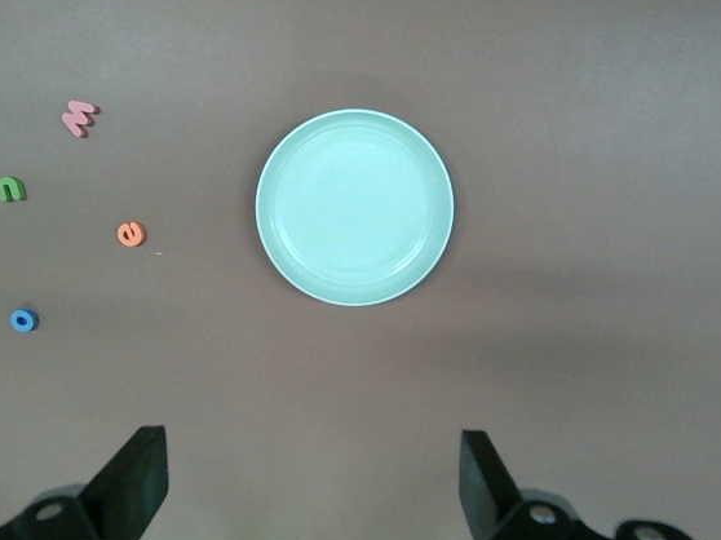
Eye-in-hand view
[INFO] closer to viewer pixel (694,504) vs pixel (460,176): pixel (460,176)
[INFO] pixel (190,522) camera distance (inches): 24.2
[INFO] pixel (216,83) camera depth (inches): 19.3
